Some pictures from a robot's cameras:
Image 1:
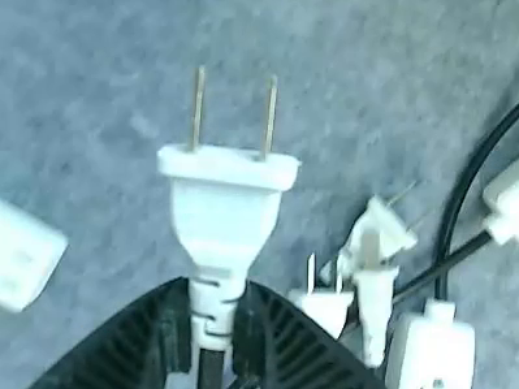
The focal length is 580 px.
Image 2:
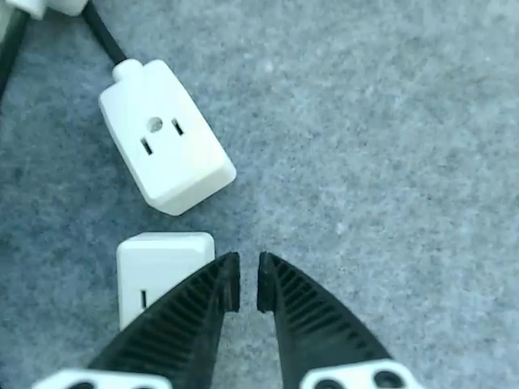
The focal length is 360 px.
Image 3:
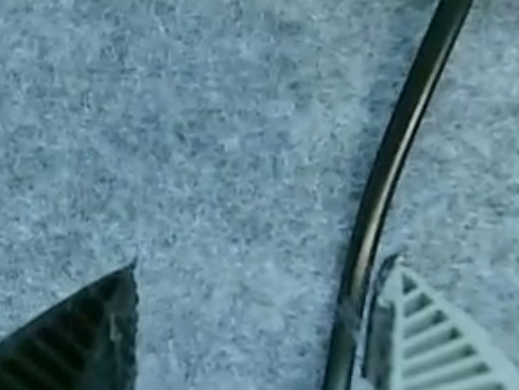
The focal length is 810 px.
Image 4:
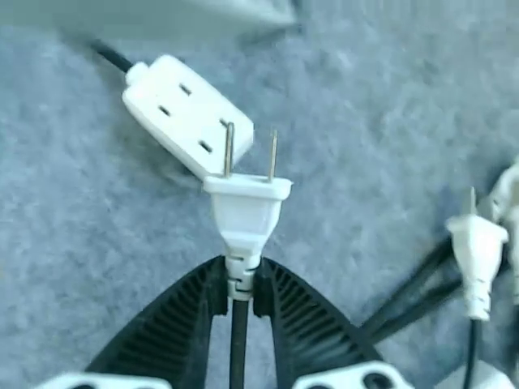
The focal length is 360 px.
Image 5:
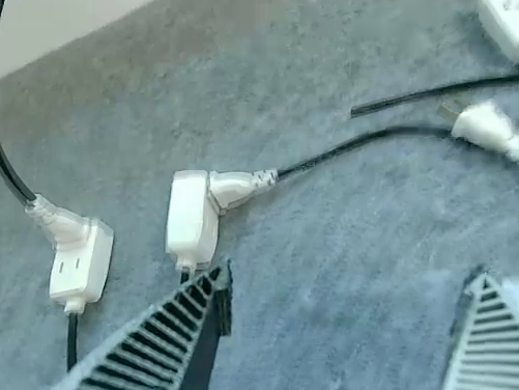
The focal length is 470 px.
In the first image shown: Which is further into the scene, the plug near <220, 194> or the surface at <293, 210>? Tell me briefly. The surface at <293, 210>, I'd say.
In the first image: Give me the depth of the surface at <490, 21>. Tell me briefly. I'd estimate 9.5 inches.
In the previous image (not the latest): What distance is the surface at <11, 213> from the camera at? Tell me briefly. That's 6.2 inches.
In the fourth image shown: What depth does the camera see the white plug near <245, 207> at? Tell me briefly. Around 4.5 inches.
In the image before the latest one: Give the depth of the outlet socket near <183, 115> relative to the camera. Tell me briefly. That's 6.3 inches.
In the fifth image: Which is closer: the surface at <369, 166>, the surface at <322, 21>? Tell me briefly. Should be the surface at <369, 166>.
